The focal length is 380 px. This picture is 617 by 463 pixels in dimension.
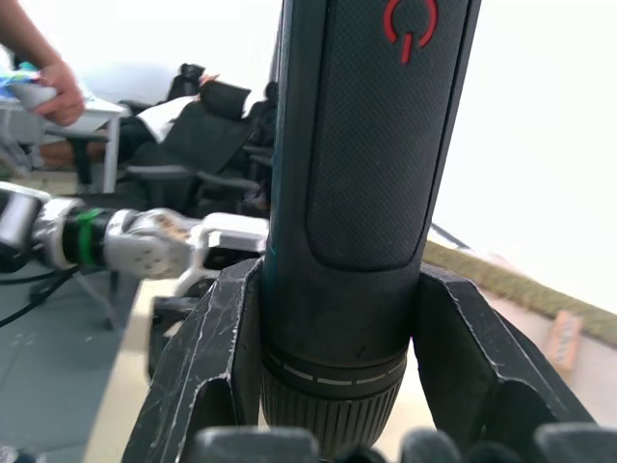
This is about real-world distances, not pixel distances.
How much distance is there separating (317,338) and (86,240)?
32.5 centimetres

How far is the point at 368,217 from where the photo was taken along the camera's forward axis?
0.070 metres

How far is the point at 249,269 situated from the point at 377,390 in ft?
0.132

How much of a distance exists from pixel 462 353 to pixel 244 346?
0.128ft

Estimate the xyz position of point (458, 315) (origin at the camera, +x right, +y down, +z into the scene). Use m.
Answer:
(0.028, 0.017, 0.070)

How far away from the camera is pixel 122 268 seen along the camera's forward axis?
34.0cm

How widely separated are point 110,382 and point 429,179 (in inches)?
13.47

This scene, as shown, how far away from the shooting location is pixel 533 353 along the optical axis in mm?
62

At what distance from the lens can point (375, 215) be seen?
70 mm

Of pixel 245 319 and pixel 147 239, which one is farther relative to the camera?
pixel 147 239

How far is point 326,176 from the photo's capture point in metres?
0.068

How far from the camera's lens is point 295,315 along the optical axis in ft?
0.259

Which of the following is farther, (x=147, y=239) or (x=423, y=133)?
(x=147, y=239)

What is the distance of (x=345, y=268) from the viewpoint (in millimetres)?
74

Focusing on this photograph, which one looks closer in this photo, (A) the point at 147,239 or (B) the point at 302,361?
(B) the point at 302,361

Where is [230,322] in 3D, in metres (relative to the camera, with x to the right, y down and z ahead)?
(-0.013, 0.017, 0.066)

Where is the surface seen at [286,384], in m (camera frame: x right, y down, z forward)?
(-0.005, 0.036, 0.086)

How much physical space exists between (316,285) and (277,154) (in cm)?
2.7

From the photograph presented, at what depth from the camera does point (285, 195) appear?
72 mm

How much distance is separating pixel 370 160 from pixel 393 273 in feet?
0.079

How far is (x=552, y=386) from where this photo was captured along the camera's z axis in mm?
57
